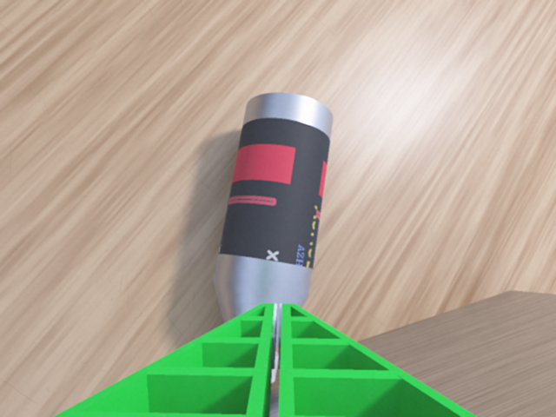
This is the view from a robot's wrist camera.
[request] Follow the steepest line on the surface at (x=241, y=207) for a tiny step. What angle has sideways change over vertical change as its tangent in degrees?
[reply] around 38 degrees
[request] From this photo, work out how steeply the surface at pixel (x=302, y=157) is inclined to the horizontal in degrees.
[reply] around 12 degrees
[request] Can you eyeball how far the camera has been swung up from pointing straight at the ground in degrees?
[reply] around 16 degrees
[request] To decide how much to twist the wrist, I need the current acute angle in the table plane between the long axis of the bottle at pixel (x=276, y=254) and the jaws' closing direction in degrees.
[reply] around 82 degrees
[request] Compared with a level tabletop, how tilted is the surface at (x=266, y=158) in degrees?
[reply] around 30 degrees
